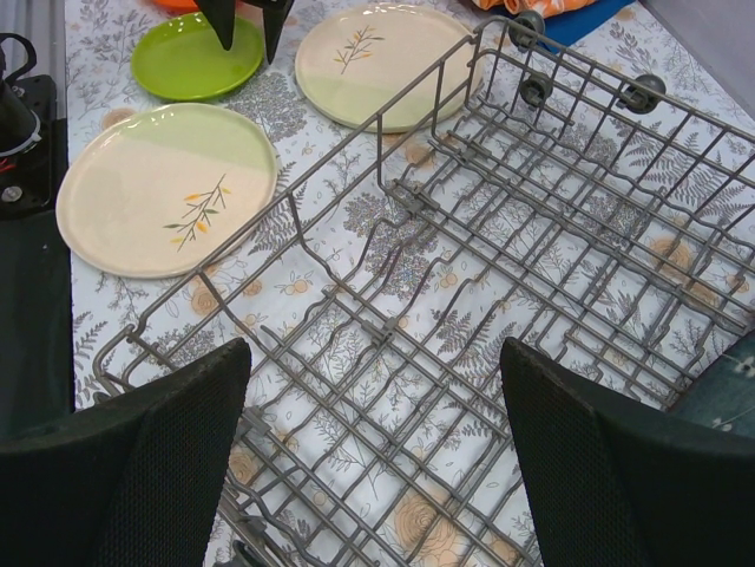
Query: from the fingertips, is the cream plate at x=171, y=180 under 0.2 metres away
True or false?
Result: false
